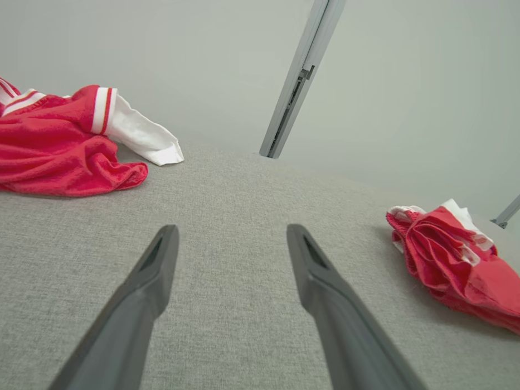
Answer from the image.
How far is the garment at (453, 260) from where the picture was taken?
Maybe 24.5cm.
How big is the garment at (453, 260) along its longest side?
Estimated 16.5cm.
